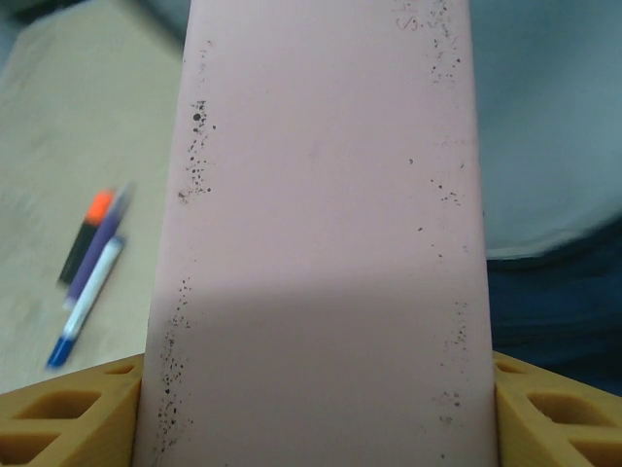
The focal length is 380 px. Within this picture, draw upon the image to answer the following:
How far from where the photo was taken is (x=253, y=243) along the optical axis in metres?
0.076

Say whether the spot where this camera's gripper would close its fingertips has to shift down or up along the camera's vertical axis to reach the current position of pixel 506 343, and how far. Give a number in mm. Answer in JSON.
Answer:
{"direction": "down", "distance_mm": 34}

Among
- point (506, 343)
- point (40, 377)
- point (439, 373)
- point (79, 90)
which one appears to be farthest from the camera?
point (79, 90)

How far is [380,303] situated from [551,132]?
253mm

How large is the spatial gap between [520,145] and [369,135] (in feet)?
0.759

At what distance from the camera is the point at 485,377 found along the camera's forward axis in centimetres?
6.8

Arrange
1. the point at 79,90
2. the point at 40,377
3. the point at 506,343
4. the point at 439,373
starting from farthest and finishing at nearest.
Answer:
the point at 79,90 > the point at 40,377 > the point at 506,343 > the point at 439,373

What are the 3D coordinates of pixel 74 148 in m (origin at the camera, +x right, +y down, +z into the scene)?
(-0.299, -0.105, 0.484)

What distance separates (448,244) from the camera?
73 millimetres

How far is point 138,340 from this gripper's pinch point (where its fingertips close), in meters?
0.297

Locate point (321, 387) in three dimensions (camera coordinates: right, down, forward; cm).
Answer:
(0.2, 2.8, 6.8)

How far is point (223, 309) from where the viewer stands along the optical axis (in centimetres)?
7.2

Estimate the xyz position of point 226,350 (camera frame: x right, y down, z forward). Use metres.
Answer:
(-0.015, 0.022, 0.070)

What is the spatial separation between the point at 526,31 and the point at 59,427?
35.7cm

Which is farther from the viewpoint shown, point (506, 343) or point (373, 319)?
point (506, 343)

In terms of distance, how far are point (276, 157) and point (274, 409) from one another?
48 millimetres

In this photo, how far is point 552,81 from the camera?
268 millimetres

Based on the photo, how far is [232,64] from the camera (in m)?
0.086

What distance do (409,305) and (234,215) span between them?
0.038 m

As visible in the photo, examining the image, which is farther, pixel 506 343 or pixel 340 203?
pixel 506 343

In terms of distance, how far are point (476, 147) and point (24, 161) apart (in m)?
0.621

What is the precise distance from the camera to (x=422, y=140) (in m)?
0.078

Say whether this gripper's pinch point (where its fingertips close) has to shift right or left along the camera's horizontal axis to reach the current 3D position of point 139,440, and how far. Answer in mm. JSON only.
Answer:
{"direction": "left", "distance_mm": 31}

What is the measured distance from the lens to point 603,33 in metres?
0.265

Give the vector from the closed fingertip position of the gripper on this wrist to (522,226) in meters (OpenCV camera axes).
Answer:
(0.137, -0.037, 0.152)

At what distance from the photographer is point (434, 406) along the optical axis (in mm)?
66

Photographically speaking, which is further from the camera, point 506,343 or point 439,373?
point 506,343
